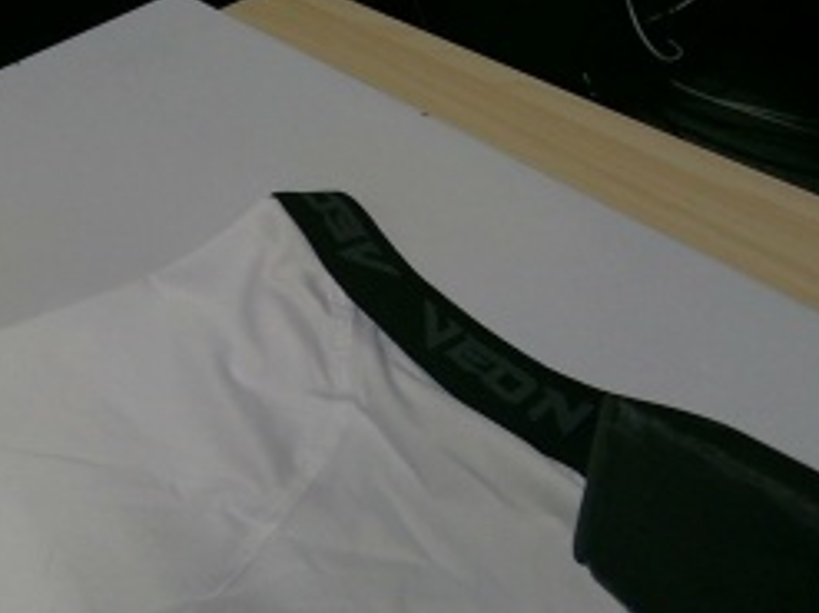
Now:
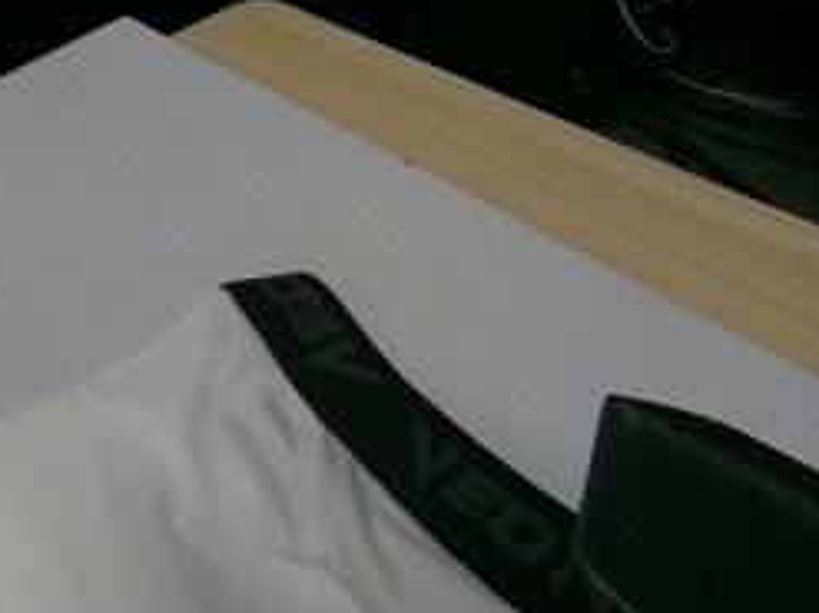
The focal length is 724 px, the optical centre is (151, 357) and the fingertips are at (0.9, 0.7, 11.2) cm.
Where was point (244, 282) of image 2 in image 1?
[289, 193]
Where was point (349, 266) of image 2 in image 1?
[374, 191]
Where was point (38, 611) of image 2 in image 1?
[121, 432]
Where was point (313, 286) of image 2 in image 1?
[346, 201]
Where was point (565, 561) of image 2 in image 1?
[541, 403]
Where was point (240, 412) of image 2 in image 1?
[286, 289]
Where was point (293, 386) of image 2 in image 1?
[328, 271]
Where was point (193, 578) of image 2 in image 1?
[247, 408]
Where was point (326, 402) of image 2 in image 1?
[355, 285]
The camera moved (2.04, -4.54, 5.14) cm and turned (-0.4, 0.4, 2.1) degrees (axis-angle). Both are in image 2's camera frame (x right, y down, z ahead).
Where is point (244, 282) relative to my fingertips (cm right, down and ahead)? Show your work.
Same point in image 1: (289, 193)
Lens distortion: small
With the camera's turn undone = (289, 193) rotated by (0.4, -0.4, -2.1) degrees = (278, 183)
Disparity in y = 183 - 282 = -99 px
Pixels from centre = 183 - 357 = -174 px
Depth = (focal length * move down - pixels from centre * move ahead) / disparity = (724 * (-4.54) - (-174) * 5.14) / (-99) = (-3286.96 - (-894.36)) / (-99) = -2392.6 / (-99) = 24.2 cm
Right of the camera = (x - centre x) * depth / focal length = (244 - 151) * 24.2 / 724 = 3.1 cm
Down from the camera = (y - centre y) * depth / focal length = (282 - 357) * 24.2 / 724 = -2.5 cm
Offset = (right, down, depth) - fingertips = (3.1, -2.5, 24.2) - (0.9, 0.7, 11.2) = (2.2, -3.2, 13.0) cm
Would the fingertips close on that exact spot? no
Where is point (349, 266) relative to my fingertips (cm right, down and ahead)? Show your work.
Same point in image 1: (374, 191)
Lens distortion: small
With the camera's turn undone = (374, 191) rotated by (0.4, -0.4, -2.1) degrees = (363, 178)
Disparity in y = 178 - 266 = -88 px
Pixels from centre = 178 - 357 = -179 px
Depth = (focal length * move down - pixels from centre * move ahead) / disparity = (724 * (-4.54) - (-179) * 5.14) / (-88) = (-3286.96 - (-920.06)) / (-88) = -2366.9 / (-88) = 26.9 cm
Right of the camera = (x - centre x) * depth / focal length = (349 - 151) * 26.9 / 724 = 7.4 cm
Down from the camera = (y - centre y) * depth / focal length = (266 - 357) * 26.9 / 724 = -3.4 cm
Offset = (right, down, depth) - fingertips = (7.4, -3.4, 26.9) - (0.9, 0.7, 11.2) = (6.5, -4.1, 15.7) cm
Would the fingertips close on that exact spot? no
